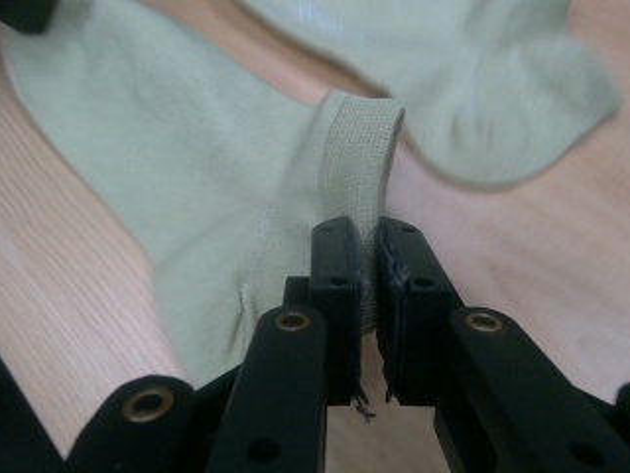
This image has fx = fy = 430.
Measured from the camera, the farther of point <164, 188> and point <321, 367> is point <164, 188>.
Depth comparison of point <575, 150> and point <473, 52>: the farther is point <473, 52>.
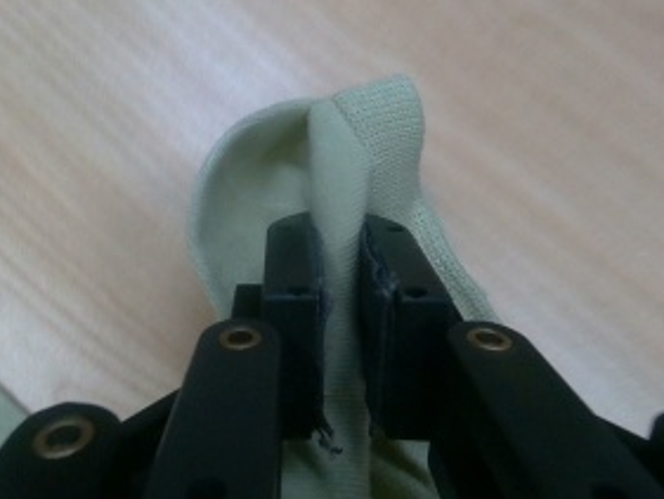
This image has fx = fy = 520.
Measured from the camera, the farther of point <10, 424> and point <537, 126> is point <537, 126>.
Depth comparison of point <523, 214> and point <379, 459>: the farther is point <523, 214>.
